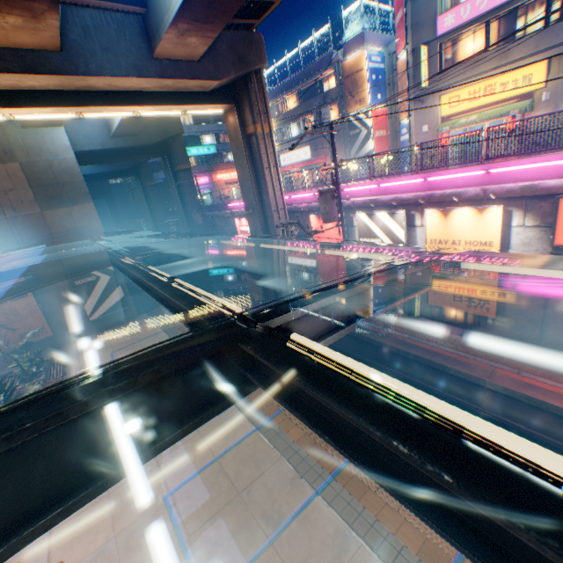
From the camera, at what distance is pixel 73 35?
10422 millimetres

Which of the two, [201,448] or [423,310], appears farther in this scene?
[423,310]

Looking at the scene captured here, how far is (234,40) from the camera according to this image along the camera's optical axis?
1398cm

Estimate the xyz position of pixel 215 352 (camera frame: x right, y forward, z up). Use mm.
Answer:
(-375, 1589, -400)

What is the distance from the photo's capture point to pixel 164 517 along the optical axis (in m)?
7.66

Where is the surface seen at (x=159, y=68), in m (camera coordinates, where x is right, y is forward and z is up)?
(-5.30, 12.23, 9.27)

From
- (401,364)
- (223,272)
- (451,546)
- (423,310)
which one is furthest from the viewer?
(223,272)

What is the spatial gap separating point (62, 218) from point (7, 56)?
1148 cm

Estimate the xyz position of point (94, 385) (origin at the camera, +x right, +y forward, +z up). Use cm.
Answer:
(-89, 133, -49)

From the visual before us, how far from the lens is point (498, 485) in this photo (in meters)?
0.75

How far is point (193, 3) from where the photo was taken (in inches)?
366

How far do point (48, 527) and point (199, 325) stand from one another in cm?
155

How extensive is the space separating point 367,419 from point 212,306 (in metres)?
1.63

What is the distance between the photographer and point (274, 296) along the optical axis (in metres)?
20.0

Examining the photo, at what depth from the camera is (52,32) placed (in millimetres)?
9273

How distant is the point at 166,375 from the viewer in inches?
59.7

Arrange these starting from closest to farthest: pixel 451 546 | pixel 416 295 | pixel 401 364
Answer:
pixel 416 295 → pixel 451 546 → pixel 401 364

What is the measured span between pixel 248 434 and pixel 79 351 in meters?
15.2

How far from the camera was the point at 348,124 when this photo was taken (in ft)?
93.8

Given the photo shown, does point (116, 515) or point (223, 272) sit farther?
point (223, 272)

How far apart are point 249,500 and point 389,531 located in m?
3.57

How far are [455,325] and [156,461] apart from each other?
13.4m

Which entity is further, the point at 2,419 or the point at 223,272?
the point at 223,272
